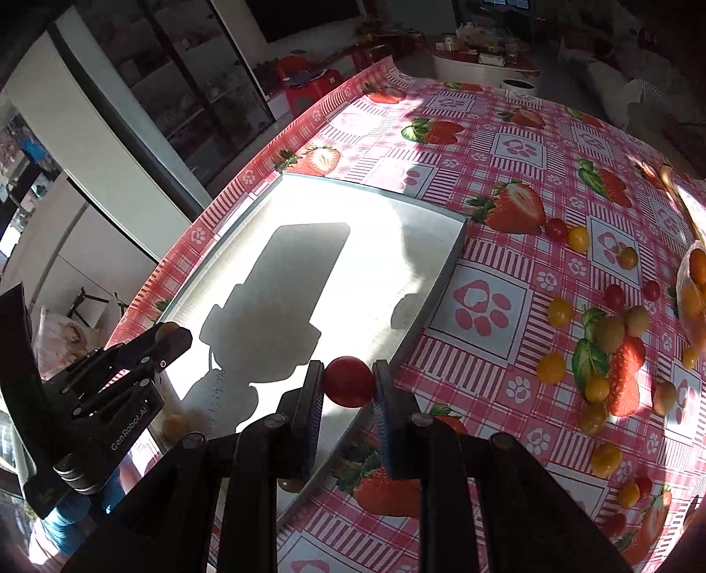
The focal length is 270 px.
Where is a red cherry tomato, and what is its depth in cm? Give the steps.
Pixel: (349, 381)
Opposite edges: (349, 356), (349, 407)
Span in the image = 407 - 356 = 51 px
True span ~ 2.2 cm
Depth = focal length * true span / span in the image = 270 * 2.2 / 51 = 11.6 cm
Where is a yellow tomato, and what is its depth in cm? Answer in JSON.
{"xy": [552, 366], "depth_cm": 13.4}
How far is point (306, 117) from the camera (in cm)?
31.4
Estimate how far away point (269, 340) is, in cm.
21.8
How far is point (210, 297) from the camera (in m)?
0.260
